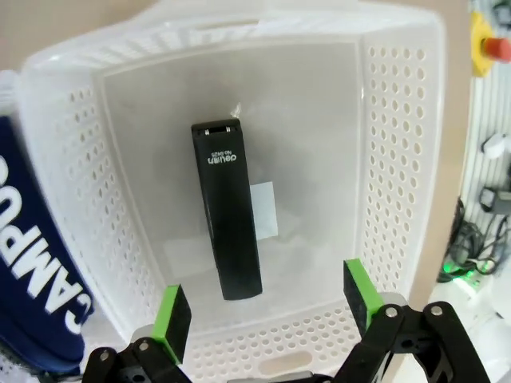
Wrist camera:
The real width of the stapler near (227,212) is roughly 3.1 cm.
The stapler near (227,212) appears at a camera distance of 19.1 cm.
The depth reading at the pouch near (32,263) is 16.7 cm.
